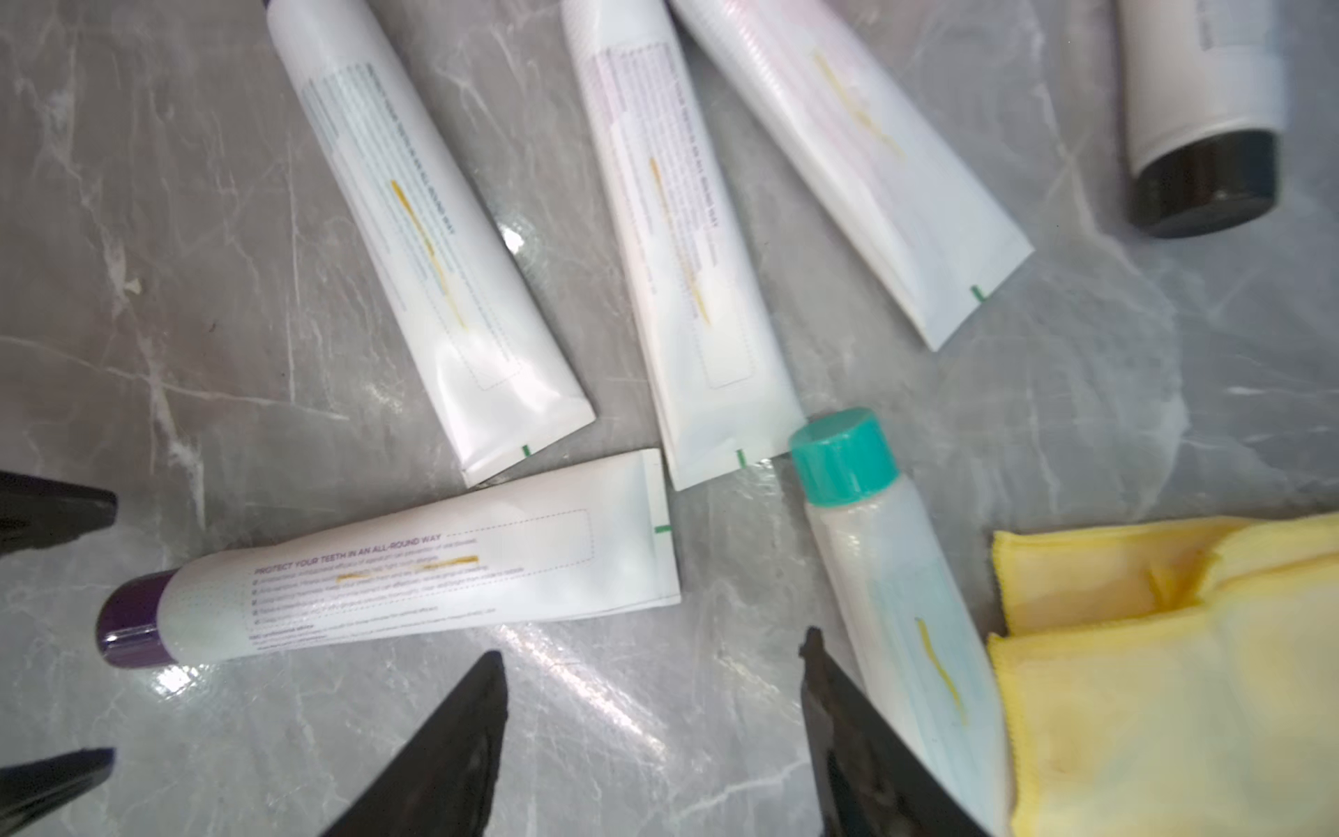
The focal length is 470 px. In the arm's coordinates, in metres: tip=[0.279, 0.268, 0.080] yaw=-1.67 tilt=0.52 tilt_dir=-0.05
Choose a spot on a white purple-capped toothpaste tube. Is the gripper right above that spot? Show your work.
White purple-capped toothpaste tube: pixel (555, 545)
Where the gripper would land: (663, 578)
Error right in the picture ≈ -0.035 m
Error up in the picture ≈ 0.012 m
Picture right, in the arm's axes = (cos(yaw), sin(yaw)) = (cos(-1.67), sin(-1.67)) = (-0.099, -0.995)
Picture up, in the arm's axes = (-sin(yaw), cos(yaw)) = (0.995, -0.099)
Move = error right × picture right + error up × picture up = -0.035 × (-0.099, -0.995) + 0.012 × (0.995, -0.099) = (0.015, 0.034) m
New position = tip + move = (0.279, 0.268) + (0.015, 0.034) = (0.294, 0.302) m
Length of the move = √(0.015² + 0.034²) = 0.037 m
Lined up (within 0.02 m)? 0.037 ≥ 0.02, so no
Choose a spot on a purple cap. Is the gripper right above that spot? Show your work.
Purple cap: pixel (132, 646)
Where the gripper would land: (663, 578)
Error right in the picture ≈ -0.165 m
Error up in the picture ≈ -0.017 m
Picture right, in the arm's axes = (cos(yaw), sin(yaw)) = (cos(-1.67), sin(-1.67)) = (-0.099, -0.995)
Picture up, in the arm's axes = (-sin(yaw), cos(yaw)) = (0.995, -0.099)
Move = error right × picture right + error up × picture up = -0.165 × (-0.099, -0.995) + (-0.017) × (0.995, -0.099) = (-0.001, 0.166) m
New position = tip + move = (0.279, 0.268) + (-0.001, 0.166) = (0.278, 0.434) m
Length of the move = √((-0.001)² + 0.166²) = 0.166 m
Lined up (within 0.02 m)? 0.166 ≥ 0.02, so no
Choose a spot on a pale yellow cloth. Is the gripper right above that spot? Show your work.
Pale yellow cloth: pixel (1174, 730)
Where the gripper would land: (663, 578)
Error right in the picture ≈ 0.153 m
Error up in the picture ≈ -0.035 m
Picture right, in the arm's axes = (cos(yaw), sin(yaw)) = (cos(-1.67), sin(-1.67)) = (-0.099, -0.995)
Picture up, in the arm's axes = (-sin(yaw), cos(yaw)) = (0.995, -0.099)
Move = error right × picture right + error up × picture up = 0.153 × (-0.099, -0.995) + (-0.035) × (0.995, -0.099) = (-0.050, -0.149) m
New position = tip + move = (0.279, 0.268) + (-0.050, -0.149) = (0.229, 0.119) m
Length of the move = √((-0.050)² + (-0.149)²) = 0.157 m
Lined up (within 0.02 m)? 0.157 ≥ 0.02, so no
